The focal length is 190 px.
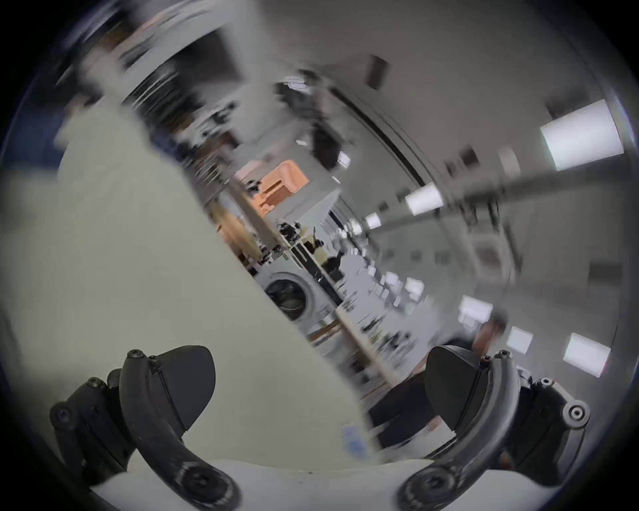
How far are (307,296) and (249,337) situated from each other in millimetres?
923

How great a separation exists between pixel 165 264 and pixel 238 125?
19.203 ft

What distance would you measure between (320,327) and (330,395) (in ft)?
2.583

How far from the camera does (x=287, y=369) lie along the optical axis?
0.564 m

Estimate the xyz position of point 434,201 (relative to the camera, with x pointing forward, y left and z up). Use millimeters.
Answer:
(3289, -2344, 1109)

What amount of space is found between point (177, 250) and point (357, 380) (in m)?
4.418

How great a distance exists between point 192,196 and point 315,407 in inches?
39.93

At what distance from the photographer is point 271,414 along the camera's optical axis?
1.064 ft

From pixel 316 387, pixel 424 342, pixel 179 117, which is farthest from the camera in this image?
pixel 424 342

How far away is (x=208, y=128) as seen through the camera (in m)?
2.679

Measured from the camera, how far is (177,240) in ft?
1.395

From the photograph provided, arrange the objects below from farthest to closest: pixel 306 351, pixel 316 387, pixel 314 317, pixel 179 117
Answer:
pixel 179 117
pixel 314 317
pixel 306 351
pixel 316 387

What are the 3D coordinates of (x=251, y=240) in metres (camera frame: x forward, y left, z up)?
(1.714, 0.646, 0.145)

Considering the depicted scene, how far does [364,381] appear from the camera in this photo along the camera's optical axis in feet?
11.851

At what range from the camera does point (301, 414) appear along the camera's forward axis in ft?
1.388

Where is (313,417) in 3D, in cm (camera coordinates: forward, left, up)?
(46.1, 1.8, -51.5)

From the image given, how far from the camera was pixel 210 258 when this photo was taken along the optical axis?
573 mm

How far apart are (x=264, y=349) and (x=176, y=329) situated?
32.2 cm

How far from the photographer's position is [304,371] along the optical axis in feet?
2.219

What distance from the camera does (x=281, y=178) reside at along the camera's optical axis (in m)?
6.151

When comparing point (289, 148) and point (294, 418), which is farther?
point (289, 148)

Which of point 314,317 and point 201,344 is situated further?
point 314,317

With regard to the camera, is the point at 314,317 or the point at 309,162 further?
the point at 309,162
